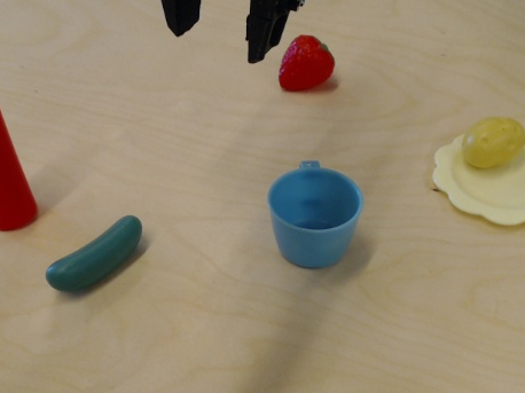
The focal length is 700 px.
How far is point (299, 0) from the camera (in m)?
0.397
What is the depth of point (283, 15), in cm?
41.8
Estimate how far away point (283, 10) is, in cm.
40.6
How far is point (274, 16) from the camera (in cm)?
39.8
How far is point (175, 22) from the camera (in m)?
0.436
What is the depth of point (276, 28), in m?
0.426
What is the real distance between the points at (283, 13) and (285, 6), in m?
0.021
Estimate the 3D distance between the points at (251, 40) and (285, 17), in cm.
2.6
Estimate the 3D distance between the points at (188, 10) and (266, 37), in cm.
6.6
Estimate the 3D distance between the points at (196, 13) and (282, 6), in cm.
7.9
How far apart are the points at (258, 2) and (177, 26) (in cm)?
6.9
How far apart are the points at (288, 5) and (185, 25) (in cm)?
8.2
